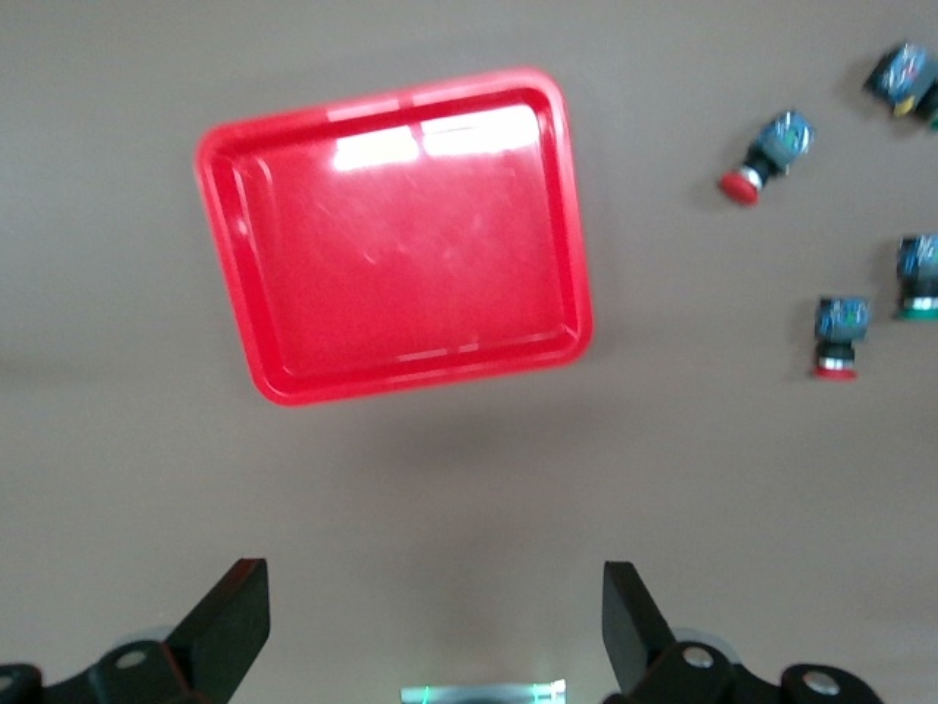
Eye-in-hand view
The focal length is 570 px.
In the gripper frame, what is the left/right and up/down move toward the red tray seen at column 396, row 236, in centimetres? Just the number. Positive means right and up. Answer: [-6.4, 14.4]
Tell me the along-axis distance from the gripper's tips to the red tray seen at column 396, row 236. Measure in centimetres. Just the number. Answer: 39.0
